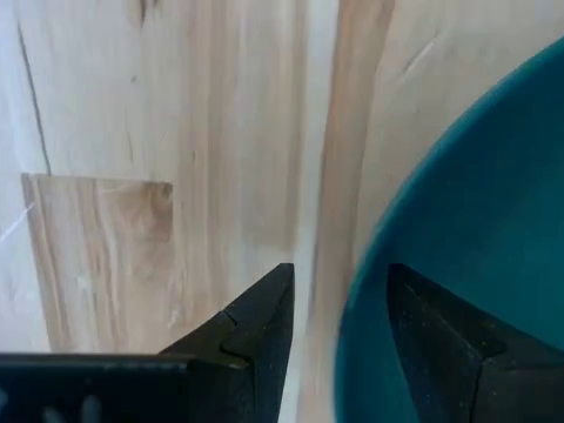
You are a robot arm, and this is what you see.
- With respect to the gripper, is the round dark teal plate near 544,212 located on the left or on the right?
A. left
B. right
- B
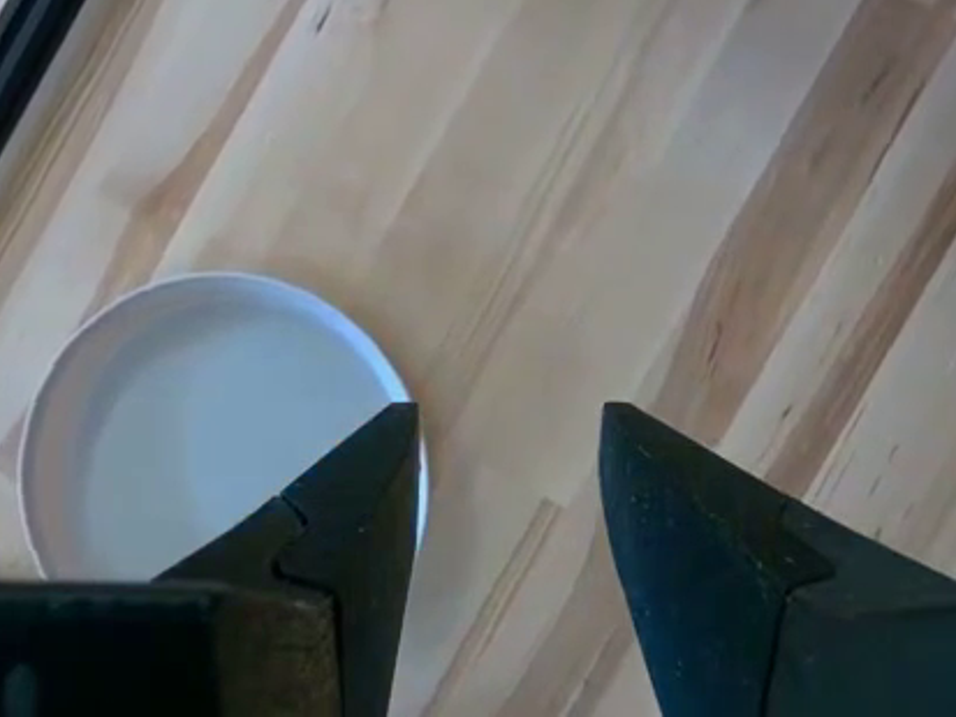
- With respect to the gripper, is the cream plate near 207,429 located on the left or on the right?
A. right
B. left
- B
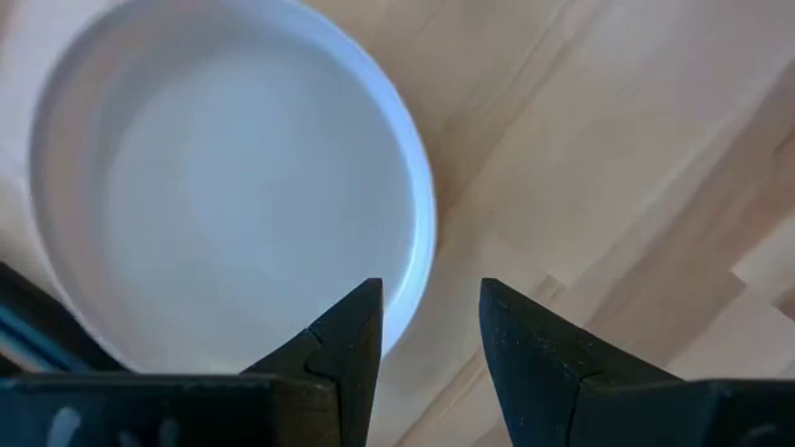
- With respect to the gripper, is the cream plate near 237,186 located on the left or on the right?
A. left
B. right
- A
